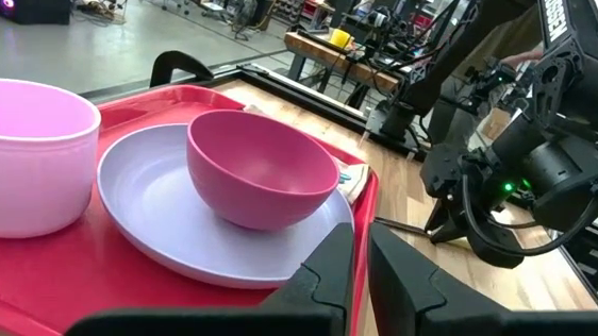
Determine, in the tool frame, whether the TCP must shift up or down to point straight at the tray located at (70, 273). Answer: down
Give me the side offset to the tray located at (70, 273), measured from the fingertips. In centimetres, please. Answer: left by 19.9 centimeters
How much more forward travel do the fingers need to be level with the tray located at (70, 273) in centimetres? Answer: around 11.1 centimeters
